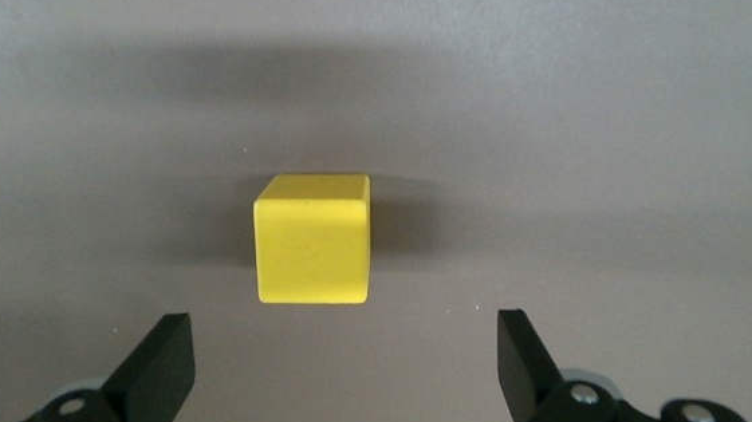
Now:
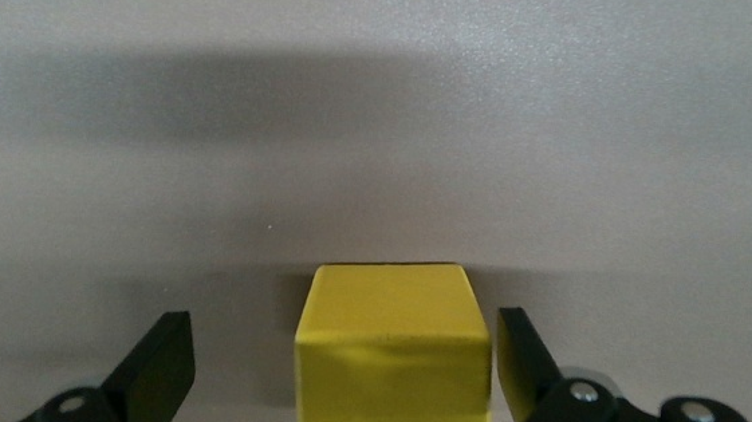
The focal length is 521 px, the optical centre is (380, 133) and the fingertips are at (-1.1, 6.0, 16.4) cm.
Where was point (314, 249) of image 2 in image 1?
[272, 164]
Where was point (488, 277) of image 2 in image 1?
[386, 182]
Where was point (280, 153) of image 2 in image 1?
[254, 106]
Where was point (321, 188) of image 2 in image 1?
[278, 126]
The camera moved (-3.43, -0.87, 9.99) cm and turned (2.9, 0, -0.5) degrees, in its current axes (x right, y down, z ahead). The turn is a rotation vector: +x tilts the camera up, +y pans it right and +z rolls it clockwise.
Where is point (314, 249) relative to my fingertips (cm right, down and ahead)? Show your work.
Same point in image 1: (272, 164)
Lens distortion: small
Corrected for the turn = (272, 164) rotated by (-2.9, 0, 0.5) degrees = (271, 190)
Disparity in y = 190 − 249 = -59 px
Pixels from centre = 190 − 133 = 57 px
Depth = (focal length × move down − pixels from centre × move ahead) ÷ disparity = (521 × (-0.87) − 57 × 9.99) ÷ (-59) = (-453.27 − 569.43) ÷ (-59) = -1022.7 ÷ (-59) = 17.3 cm
Right of the camera = (x − centre x) × depth ÷ focal length = (314 − 380) × 17.3 ÷ 521 = -2.2 cm
Down from the camera = (y − centre y) × depth ÷ focal length = (249 − 133) × 17.3 ÷ 521 = 3.9 cm
Offset = (right, down, depth) − fingertips = (-2.2, 3.9, 17.3) − (-1.1, 6.0, 16.4) = (-1.1, -2.1, 0.9) cm
Between the fingers? no
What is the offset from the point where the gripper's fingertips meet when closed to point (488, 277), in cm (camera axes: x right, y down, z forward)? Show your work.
Same point in image 1: (386, 182)
Lens distortion: small
Corrected for the turn = (386, 182) rotated by (-2.9, 0, 0.5) degrees = (385, 209)
Disparity in x = 385 − 488 = -103 px
Pixels from centre = 385 − 380 = 5 px
Depth = (focal length × move right − pixels from centre × move ahead) ÷ disparity = (521 × (-3.43) − 5 × 9.99) ÷ (-103) = (-1787.03 − 49.95) ÷ (-103) = -1836.98 ÷ (-103) = 17.8 cm
Right of the camera = (x − centre x) × depth ÷ focal length = (488 − 380) × 17.8 ÷ 521 = 3.7 cm
Down from the camera = (y − centre y) × depth ÷ focal length = (277 − 133) × 17.8 ÷ 521 = 4.9 cm
Offset = (right, down, depth) − fingertips = (3.7, 4.9, 17.8) − (-1.1, 6.0, 16.4) = (4.8, -1.1, 1.4) cm
Between the fingers? no
